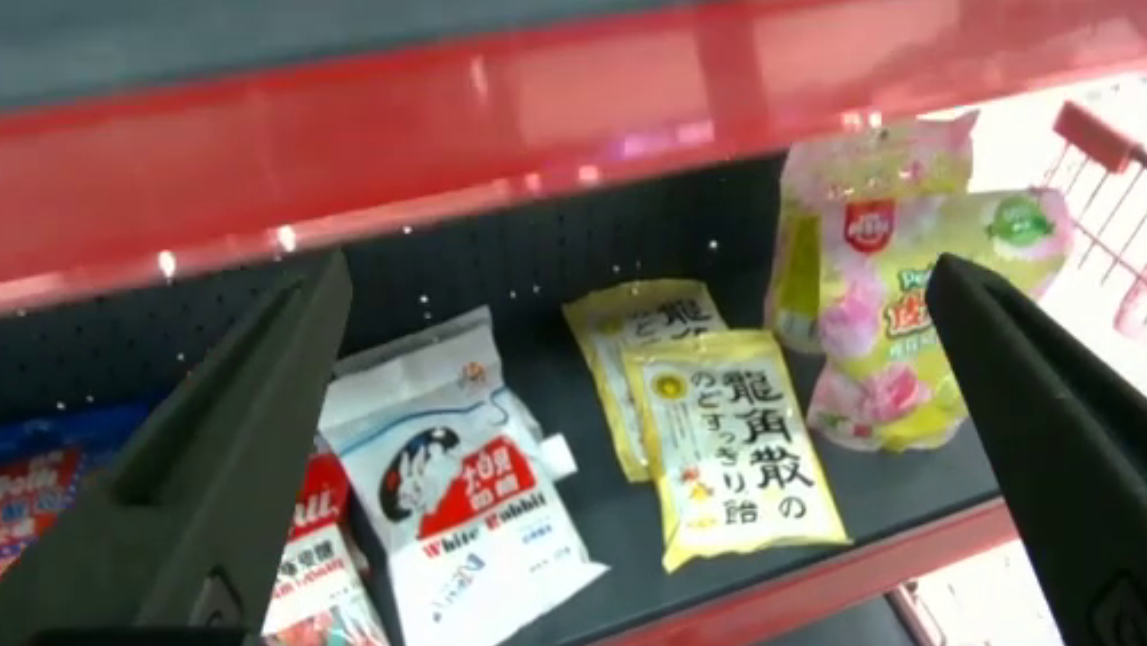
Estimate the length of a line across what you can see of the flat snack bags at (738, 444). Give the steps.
Real size: about 12.4 cm
Endpoints: (651, 462), (806, 431)
Size in pixels = sqrt((806 - 651)^2 + (462 - 431)^2) = 158 px
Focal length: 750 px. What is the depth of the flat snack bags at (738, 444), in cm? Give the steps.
Distance = focal length * real size / size in pixels = 750 * 12.4 / 158 = 58.9 cm
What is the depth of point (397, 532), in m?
0.50
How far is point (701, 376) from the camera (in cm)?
60.7
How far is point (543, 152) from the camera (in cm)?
18.9
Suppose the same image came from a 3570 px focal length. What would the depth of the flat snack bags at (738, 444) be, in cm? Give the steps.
Distance = focal length * real size / size in pixels = 3570 * 12.4 / 158 = 280.2 cm
